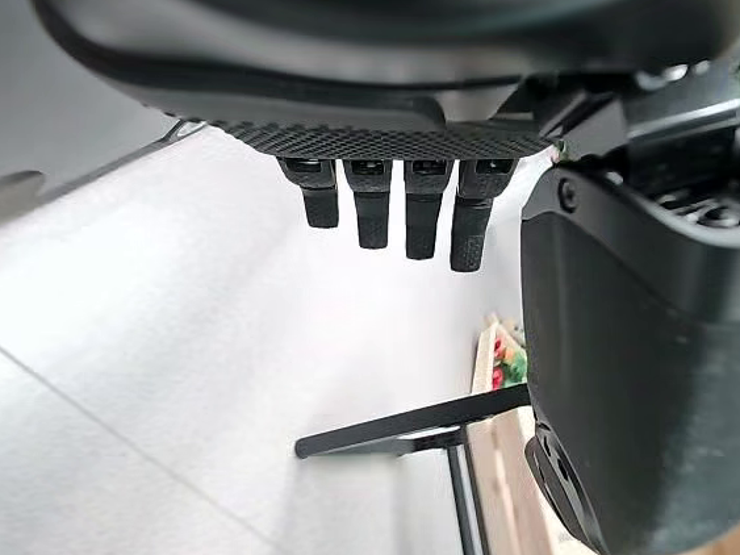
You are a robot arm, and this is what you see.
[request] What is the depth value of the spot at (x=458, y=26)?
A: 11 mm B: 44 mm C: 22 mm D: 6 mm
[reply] B: 44 mm
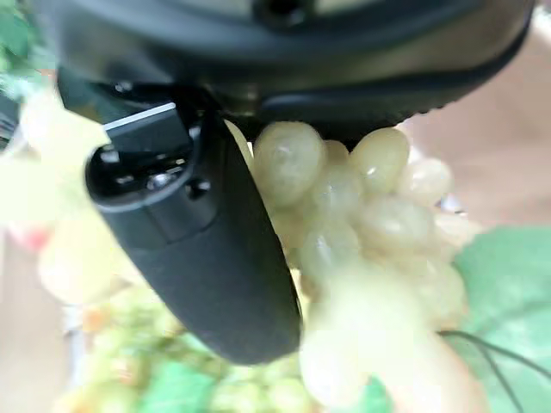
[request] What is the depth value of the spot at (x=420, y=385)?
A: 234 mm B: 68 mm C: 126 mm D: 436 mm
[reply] B: 68 mm
